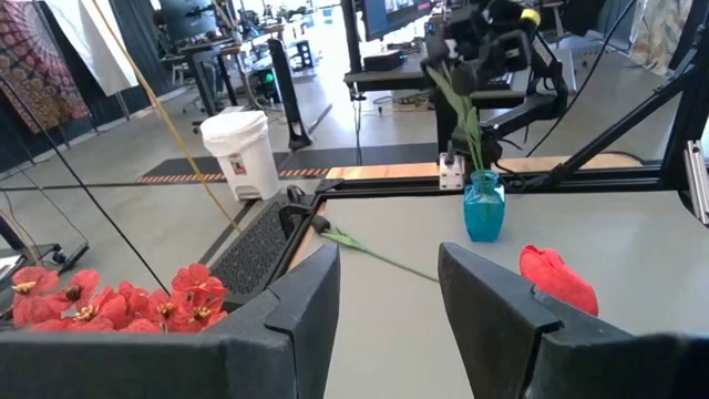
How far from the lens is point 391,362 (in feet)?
1.566

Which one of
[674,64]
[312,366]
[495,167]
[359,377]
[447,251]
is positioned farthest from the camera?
[674,64]

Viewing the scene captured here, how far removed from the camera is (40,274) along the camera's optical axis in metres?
0.190

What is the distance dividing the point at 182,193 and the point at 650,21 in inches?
185.29

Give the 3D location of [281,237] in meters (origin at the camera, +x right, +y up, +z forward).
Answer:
(-0.260, -0.120, 1.239)

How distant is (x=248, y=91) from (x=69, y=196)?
6.862 feet

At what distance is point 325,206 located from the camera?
83.4cm

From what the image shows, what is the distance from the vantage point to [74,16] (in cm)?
412.9

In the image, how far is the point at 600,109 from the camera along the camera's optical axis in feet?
9.922

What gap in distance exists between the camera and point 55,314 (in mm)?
179

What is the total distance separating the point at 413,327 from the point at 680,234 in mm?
477

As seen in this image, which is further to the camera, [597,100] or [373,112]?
[373,112]

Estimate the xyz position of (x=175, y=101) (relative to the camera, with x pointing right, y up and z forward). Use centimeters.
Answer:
(-264.3, 147.8, 518.0)

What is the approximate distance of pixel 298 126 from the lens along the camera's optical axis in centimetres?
343.7

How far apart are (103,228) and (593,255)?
120.39 inches

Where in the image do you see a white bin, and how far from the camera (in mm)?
(238,145), 2368 mm

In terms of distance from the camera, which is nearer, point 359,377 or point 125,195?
point 359,377

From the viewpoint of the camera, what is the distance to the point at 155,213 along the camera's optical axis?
2714 millimetres
